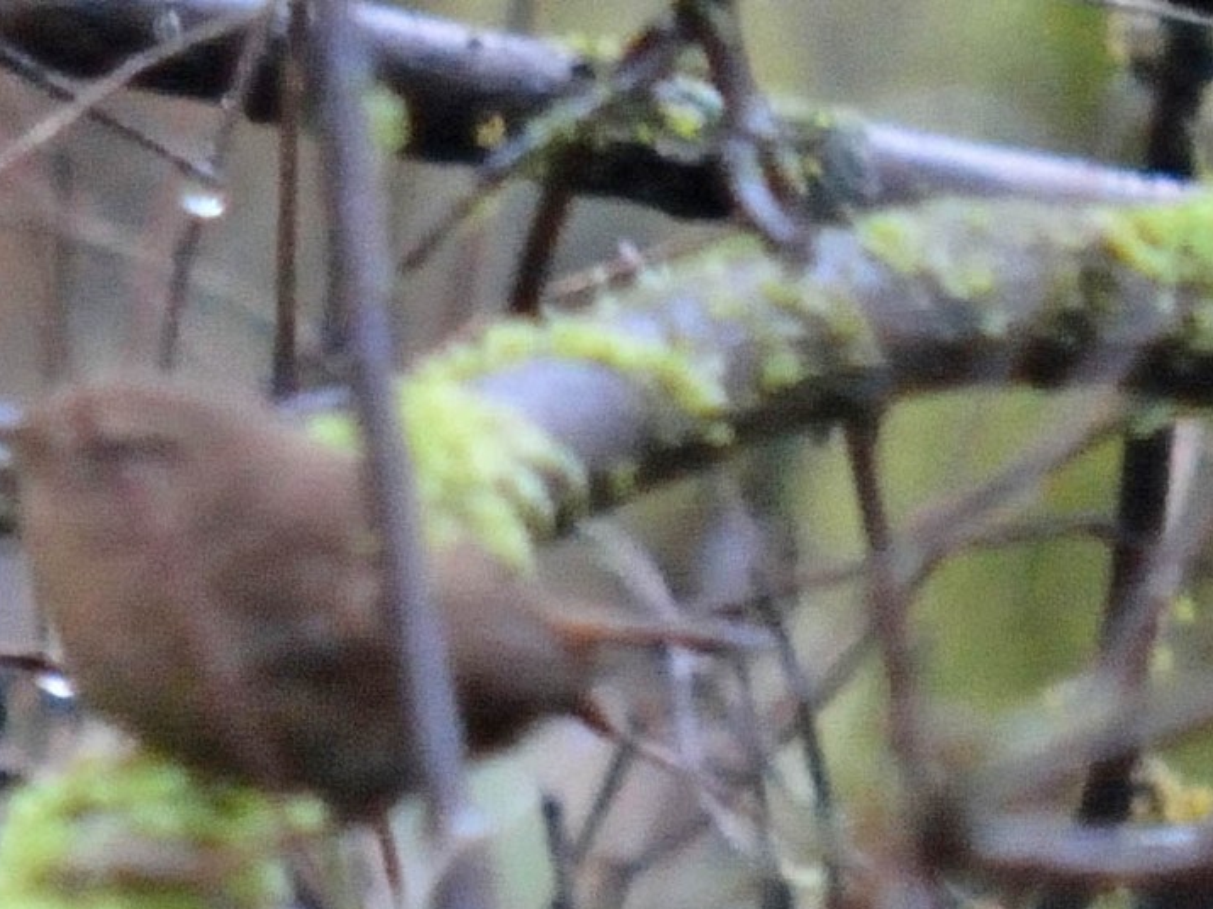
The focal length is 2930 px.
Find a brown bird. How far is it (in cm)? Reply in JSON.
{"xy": [270, 594], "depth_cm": 39.4}
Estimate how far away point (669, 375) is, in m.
0.525
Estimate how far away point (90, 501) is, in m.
0.400
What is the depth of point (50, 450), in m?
0.403
